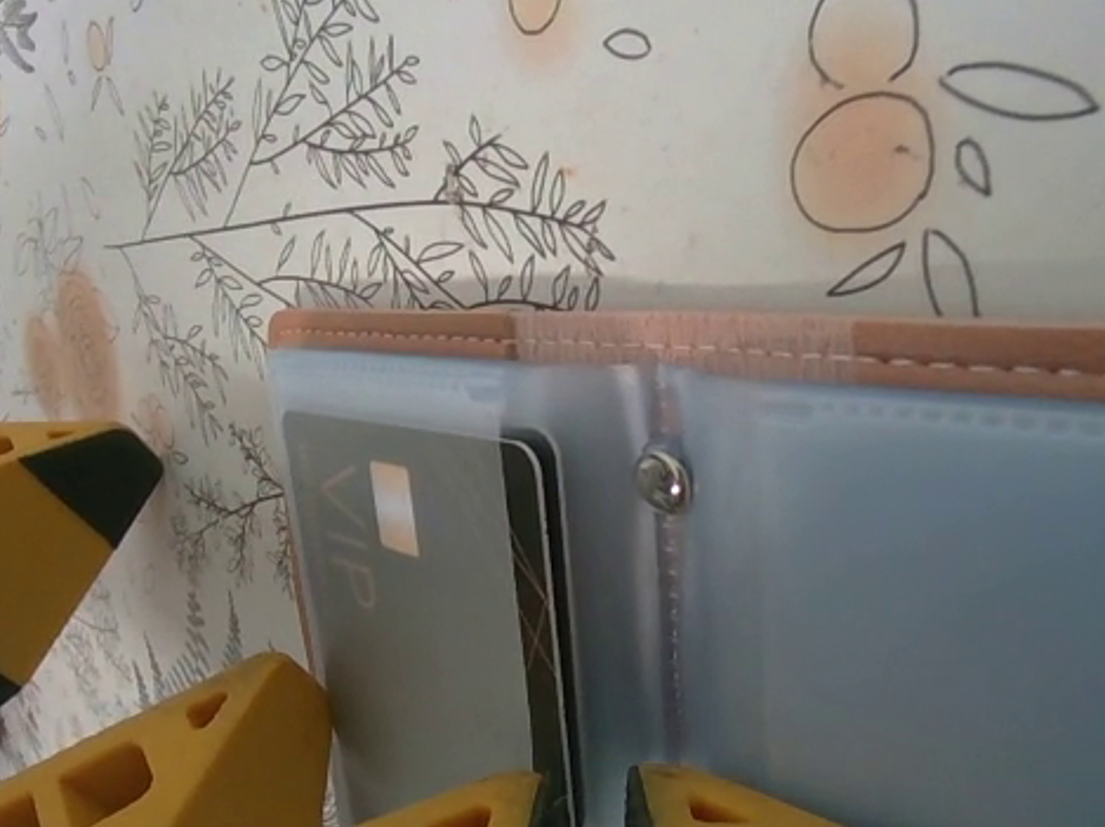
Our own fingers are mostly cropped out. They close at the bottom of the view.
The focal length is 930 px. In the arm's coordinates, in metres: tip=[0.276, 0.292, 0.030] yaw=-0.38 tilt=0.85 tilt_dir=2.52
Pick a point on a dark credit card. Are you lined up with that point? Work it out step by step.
Dark credit card: pixel (540, 623)
Spot straight below the gripper: (693, 755)
Offset right in the image ≈ -0.010 m
Offset up in the image ≈ 0.017 m
Image right, in the arm's axes = (cos(yaw), sin(yaw)) = (cos(-0.38), sin(-0.38)) = (0.929, -0.371)
Image up, in the arm's axes = (-sin(yaw), cos(yaw)) = (0.371, 0.929)
Move = offset right × image right + offset up × image up = -0.010 × (0.929, -0.371) + 0.017 × (0.371, 0.929) = (-0.003, 0.020) m
Goal = tip + move = (0.276, 0.292) + (-0.003, 0.020) = (0.273, 0.312) m
Length of the move = √((-0.003)² + 0.020²) = 0.02022 m
Lined up (within 0.02 m)? 0.02022 ≥ 0.02, so no
